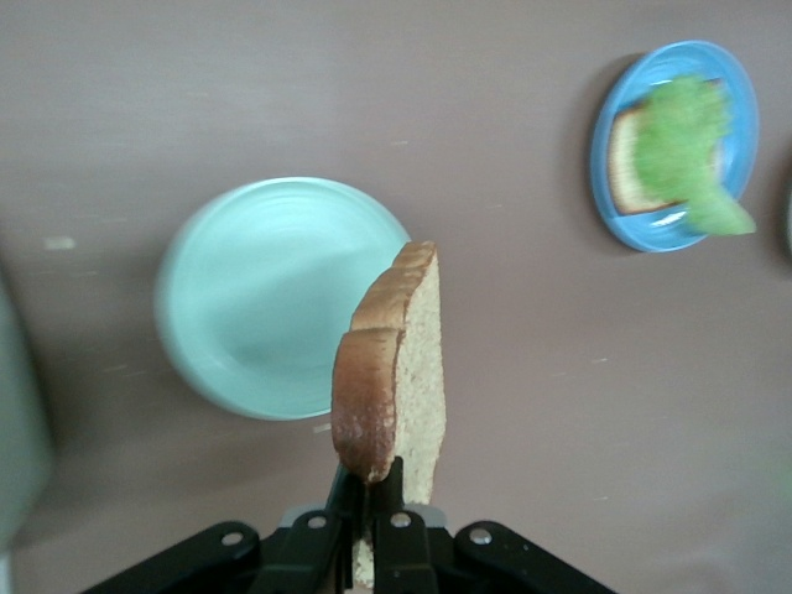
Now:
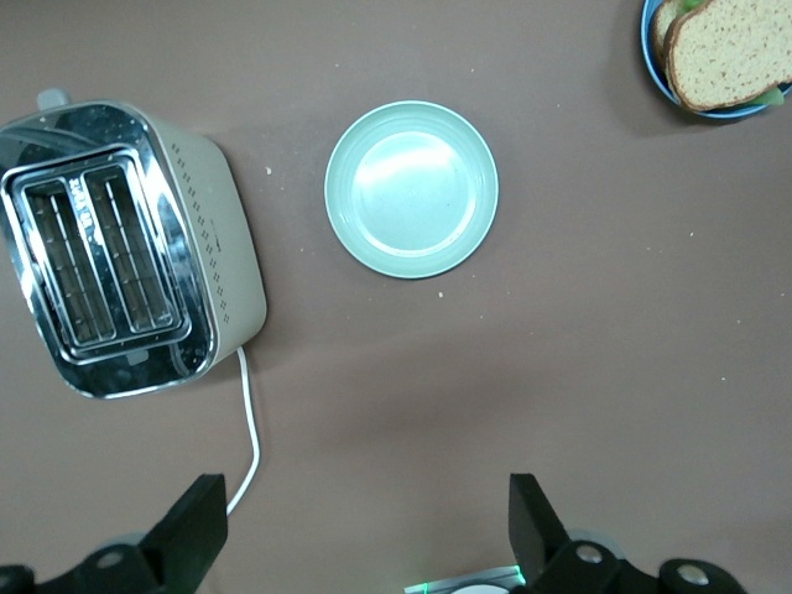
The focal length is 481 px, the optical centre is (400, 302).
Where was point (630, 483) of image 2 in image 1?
out of view
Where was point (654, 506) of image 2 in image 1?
out of view
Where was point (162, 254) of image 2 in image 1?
out of view
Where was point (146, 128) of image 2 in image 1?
out of view
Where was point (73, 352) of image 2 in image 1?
out of view
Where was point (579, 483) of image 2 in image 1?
out of view
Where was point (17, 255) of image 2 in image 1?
out of view
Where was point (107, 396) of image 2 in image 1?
out of view
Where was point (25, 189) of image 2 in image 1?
out of view
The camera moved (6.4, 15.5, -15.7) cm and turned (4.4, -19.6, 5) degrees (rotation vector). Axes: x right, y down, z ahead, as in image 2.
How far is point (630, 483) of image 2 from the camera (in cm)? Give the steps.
In image 1: out of view, so can't triangulate
Depth by eye ~ 63.4 cm
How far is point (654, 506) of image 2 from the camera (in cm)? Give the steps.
In image 1: out of view, so can't triangulate
Depth by eye ~ 64.0 cm
